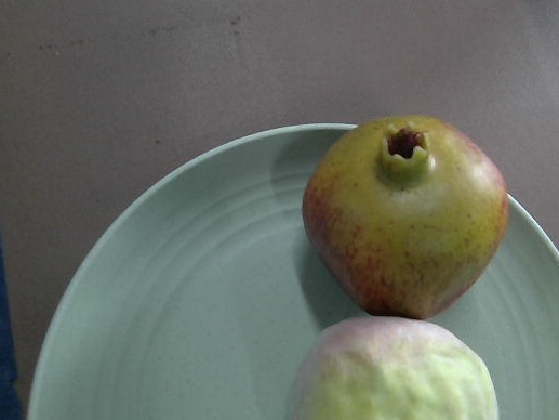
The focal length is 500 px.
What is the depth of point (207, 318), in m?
0.212
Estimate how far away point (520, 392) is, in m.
0.223
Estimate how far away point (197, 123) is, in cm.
24.3
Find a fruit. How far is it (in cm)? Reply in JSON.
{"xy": [404, 199], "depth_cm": 16.5}
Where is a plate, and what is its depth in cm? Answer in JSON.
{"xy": [188, 318], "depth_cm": 21.0}
